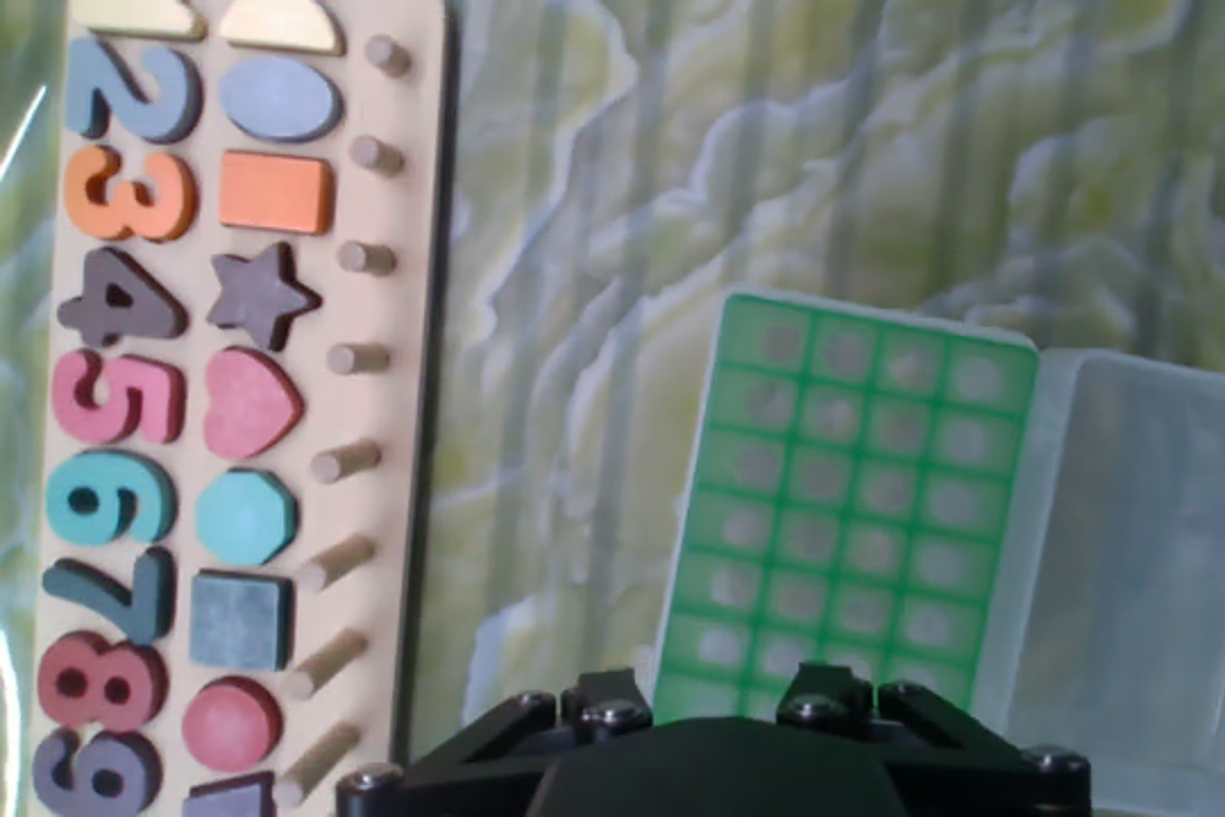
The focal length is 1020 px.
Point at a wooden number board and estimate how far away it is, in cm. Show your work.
Position in the image: (250, 157)
Endpoints: (50, 396), (417, 418)
Apparent size = sqrt((417 - 50)^2 + (418 - 396)^2) = 368 px
Real size ≈ 14.0 cm
Depth = focal length * real size / apparent size = 1020 * 14.0 / 368 = 38.8 cm
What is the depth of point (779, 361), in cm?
26.8
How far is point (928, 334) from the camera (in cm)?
26.7
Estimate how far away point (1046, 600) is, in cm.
40.6
